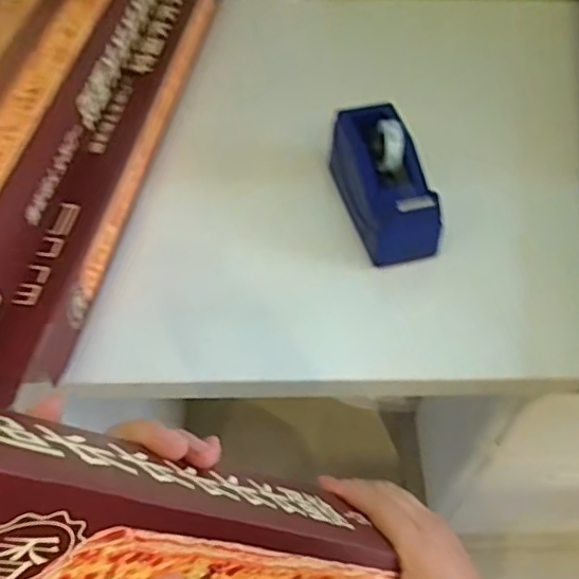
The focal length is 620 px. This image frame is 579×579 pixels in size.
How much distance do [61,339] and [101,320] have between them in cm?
4.8

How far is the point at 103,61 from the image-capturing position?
616 millimetres

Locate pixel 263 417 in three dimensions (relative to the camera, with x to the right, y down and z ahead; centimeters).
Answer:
(-5.7, 28.8, 131.6)

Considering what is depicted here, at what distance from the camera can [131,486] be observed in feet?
0.61

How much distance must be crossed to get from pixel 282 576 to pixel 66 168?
39.6cm

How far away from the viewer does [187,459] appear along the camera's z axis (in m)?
0.26

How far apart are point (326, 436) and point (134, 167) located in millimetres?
840

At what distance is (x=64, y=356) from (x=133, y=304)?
75mm

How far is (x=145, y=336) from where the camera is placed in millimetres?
523

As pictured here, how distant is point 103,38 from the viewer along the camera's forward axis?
2.028 ft

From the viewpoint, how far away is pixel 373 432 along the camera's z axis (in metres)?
1.30

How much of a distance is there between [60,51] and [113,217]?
5.50 inches

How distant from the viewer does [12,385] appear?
16.89 inches

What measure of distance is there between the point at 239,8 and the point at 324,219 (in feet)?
1.30

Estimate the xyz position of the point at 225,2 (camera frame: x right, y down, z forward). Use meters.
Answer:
(-0.081, -0.352, 0.894)

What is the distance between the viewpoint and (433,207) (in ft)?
1.84

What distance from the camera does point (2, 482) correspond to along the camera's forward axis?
13.7 cm

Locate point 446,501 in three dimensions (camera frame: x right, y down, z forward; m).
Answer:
(0.297, 0.407, 1.116)

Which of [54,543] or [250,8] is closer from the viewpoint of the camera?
[54,543]
